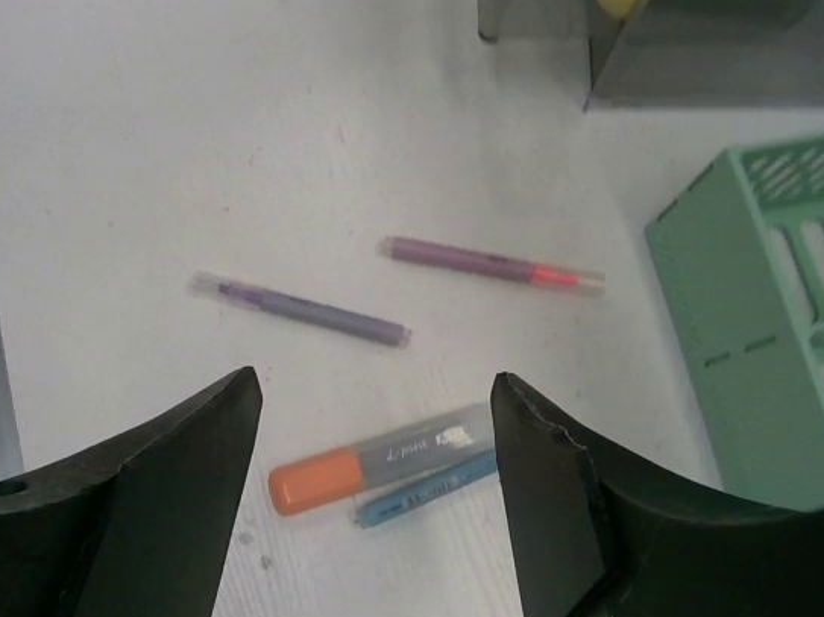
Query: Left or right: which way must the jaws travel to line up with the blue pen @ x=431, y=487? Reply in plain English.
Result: Pretty sure it's right.
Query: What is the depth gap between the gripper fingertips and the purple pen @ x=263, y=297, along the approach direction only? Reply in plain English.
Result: Estimated 5.0 inches.
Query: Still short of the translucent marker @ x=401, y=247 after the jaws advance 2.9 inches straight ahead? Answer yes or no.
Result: Yes.
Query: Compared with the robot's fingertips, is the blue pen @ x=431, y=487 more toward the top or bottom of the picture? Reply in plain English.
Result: The blue pen @ x=431, y=487 is nearer the bottom of the picture than the robot's fingertips.
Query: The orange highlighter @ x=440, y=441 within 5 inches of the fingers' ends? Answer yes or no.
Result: No.
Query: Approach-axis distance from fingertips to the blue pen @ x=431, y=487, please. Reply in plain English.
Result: It's 1.5 inches.
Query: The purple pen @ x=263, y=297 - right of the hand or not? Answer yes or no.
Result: No.
